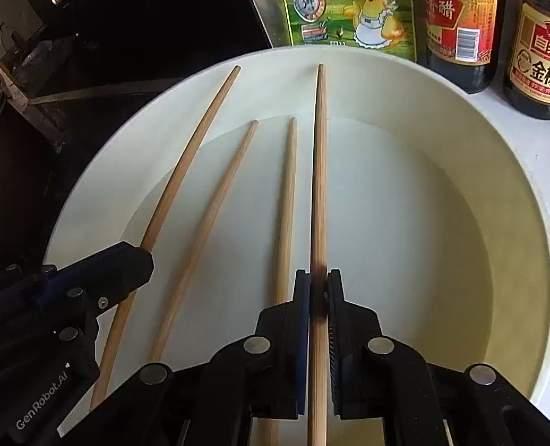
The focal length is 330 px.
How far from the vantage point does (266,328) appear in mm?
90

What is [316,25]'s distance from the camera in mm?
265

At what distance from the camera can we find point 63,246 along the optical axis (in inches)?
7.89

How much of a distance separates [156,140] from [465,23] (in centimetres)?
24.6

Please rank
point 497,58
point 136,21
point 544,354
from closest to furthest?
point 544,354 → point 497,58 → point 136,21

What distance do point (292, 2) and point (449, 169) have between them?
0.220 metres

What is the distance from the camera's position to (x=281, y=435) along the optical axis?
145 mm

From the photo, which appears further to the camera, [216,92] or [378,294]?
[216,92]

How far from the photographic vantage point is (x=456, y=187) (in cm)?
17.0

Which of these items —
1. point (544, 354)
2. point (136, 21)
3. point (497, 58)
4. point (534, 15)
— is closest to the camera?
point (544, 354)

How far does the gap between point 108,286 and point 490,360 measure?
175 millimetres

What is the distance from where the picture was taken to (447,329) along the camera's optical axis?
0.141 m

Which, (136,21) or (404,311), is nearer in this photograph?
(404,311)

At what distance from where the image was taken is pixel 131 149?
23.1 cm

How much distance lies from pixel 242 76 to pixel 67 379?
210 mm

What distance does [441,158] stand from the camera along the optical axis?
17.4 centimetres

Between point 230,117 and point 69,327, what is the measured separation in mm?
198

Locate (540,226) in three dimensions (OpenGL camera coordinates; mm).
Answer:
(101, -3, -95)

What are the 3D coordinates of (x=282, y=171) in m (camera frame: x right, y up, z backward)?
(0.005, 0.035, -0.218)

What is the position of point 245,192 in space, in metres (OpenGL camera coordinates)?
(-0.020, 0.020, -0.221)

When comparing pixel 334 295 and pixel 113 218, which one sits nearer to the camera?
pixel 334 295

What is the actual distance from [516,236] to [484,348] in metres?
0.058

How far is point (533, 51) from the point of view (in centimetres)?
15.0
